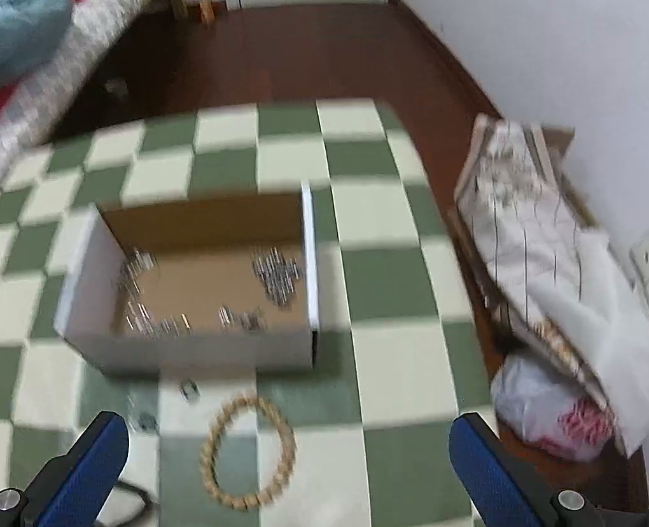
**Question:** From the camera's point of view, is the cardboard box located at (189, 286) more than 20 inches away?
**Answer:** no

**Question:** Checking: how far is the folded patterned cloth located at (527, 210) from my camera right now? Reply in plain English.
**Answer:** About 27.6 inches from the camera.

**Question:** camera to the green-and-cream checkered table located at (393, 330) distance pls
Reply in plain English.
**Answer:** Estimated at 12.1 inches.

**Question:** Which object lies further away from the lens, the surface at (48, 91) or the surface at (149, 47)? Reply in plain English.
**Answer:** It would be the surface at (149, 47).

